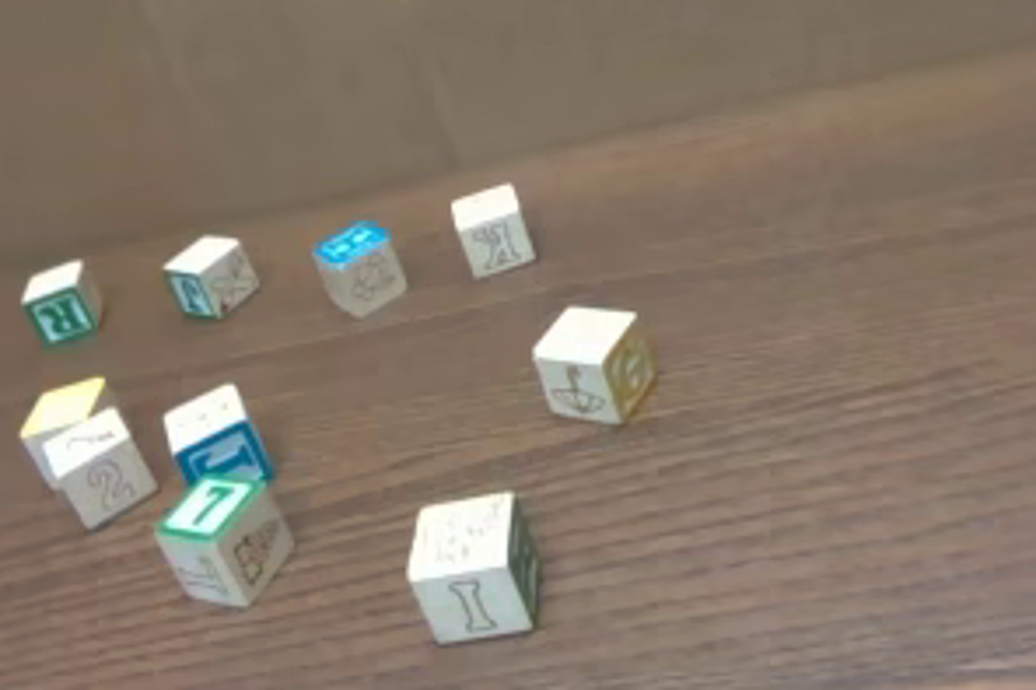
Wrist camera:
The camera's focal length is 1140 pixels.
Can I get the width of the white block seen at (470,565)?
Best guess: 3.9 cm.
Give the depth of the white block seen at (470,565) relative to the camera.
I'd estimate 32.6 cm.
